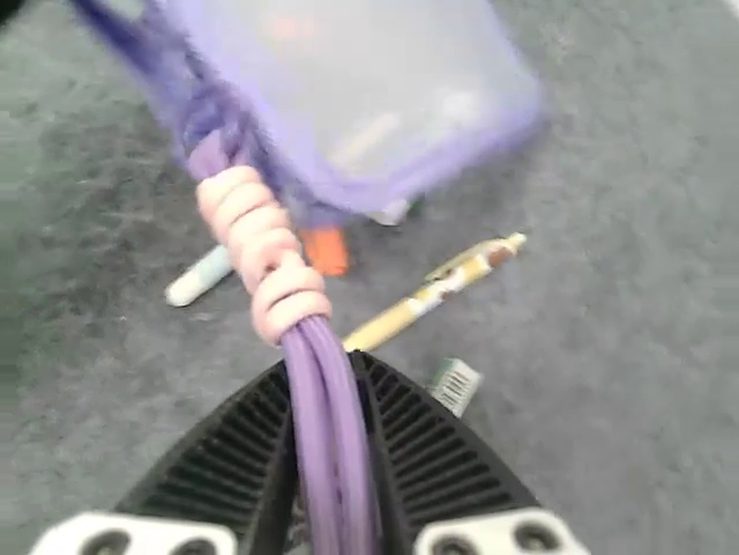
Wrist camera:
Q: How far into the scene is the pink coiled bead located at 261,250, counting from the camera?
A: 4.5in.
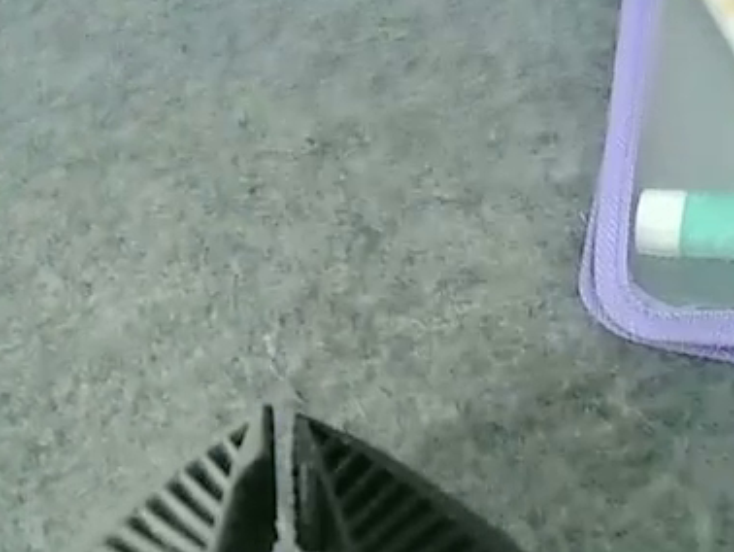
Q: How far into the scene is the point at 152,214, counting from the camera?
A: 13.2in.
